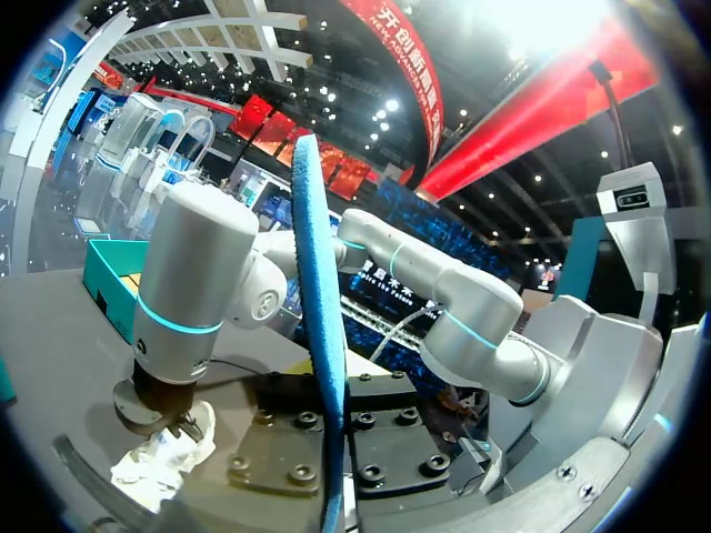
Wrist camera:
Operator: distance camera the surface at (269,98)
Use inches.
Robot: Estimated at 210.1 in.
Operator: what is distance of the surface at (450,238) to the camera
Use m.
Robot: Close to 2.459 m.
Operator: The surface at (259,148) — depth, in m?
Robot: Estimated at 5.555 m.
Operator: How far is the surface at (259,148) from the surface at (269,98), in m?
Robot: 1.709 m
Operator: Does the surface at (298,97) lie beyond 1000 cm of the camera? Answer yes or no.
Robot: No
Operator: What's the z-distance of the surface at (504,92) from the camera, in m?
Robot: Roughly 2.633 m from the viewpoint.
